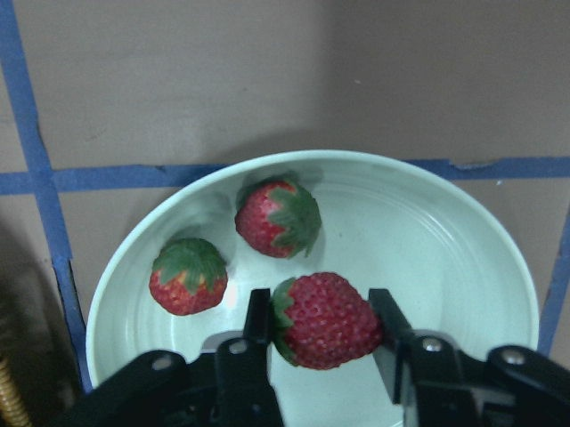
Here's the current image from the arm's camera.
Operator: How much more depth does pixel x=277, y=385 have than pixel x=385, y=205?
Robot: 3.7 cm.
Operator: I need to know: is pixel x=218, y=19 over 40 cm from the camera? Answer yes or no.
Robot: No.
Operator: Which one is more in the foreground, pixel x=346, y=85 or pixel x=211, y=357?
Robot: Pixel x=211, y=357.
Operator: At what distance from the camera does pixel x=517, y=63 appear?
Robot: 16.6 cm.
Operator: Need depth of pixel x=242, y=225 from the camera.
Robot: 16.1 cm.
Operator: Taking depth into account, what's the distance between pixel x=211, y=357 and pixel x=346, y=85?
Robot: 11.4 cm.
